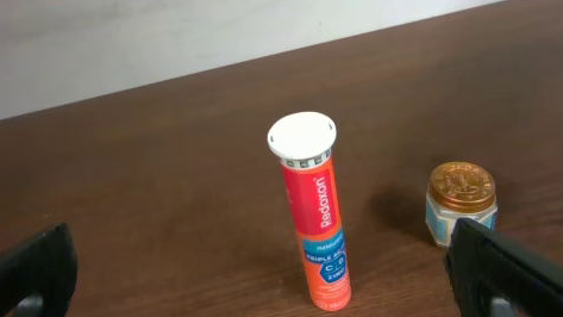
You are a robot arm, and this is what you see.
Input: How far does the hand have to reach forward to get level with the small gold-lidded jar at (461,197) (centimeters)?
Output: about 11.9 cm
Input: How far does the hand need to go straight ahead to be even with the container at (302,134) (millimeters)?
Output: about 86 mm
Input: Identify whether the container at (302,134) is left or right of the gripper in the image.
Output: right
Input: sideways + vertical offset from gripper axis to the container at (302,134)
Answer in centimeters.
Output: right by 1.8 cm, then down by 2.0 cm
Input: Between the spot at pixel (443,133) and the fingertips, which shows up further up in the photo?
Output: the spot at pixel (443,133)
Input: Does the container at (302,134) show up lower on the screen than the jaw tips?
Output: no
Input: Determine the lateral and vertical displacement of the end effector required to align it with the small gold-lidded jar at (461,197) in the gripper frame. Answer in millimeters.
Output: right by 122 mm, then down by 85 mm
